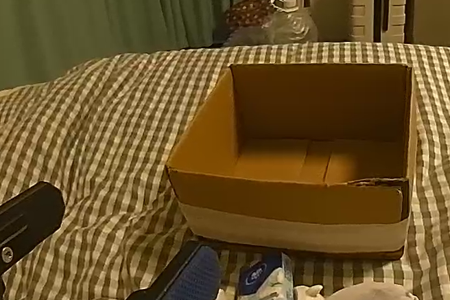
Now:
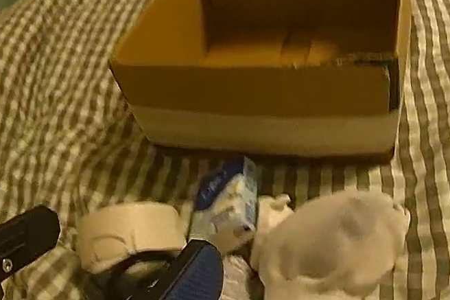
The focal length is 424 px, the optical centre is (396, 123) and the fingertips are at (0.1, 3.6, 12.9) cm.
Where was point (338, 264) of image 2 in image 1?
out of view
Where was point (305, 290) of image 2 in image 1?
out of view
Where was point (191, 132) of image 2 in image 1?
[233, 230]
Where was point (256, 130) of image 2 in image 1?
[289, 231]
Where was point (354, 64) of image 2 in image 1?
[374, 185]
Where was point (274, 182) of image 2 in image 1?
[304, 273]
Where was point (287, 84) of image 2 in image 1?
[317, 198]
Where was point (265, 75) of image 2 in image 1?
[299, 190]
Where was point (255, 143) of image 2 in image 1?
[288, 241]
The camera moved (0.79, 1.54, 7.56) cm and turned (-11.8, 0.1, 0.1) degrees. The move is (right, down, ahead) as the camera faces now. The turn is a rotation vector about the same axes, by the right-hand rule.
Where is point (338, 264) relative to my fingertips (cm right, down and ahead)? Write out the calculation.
Match in image 1: out of view, so can't triangulate
Depth by eye ≈ 19.2 cm
Right of the camera ≈ -2.8 cm
Down from the camera ≈ 6.7 cm
Offset = (right, down, depth) − fingertips = (-2.8, 6.7, 19.2) − (0.1, 3.6, 12.9) = (-2.9, 3.1, 6.3) cm
Between the fingers? no
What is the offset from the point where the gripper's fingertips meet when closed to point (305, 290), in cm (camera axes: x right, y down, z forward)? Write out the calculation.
Match in image 1: out of view, so can't triangulate
Depth by eye ≈ 19.3 cm
Right of the camera ≈ -4.5 cm
Down from the camera ≈ 8.2 cm
Offset = (right, down, depth) − fingertips = (-4.5, 8.2, 19.3) − (0.1, 3.6, 12.9) = (-4.6, 4.6, 6.4) cm
Between the fingers? no
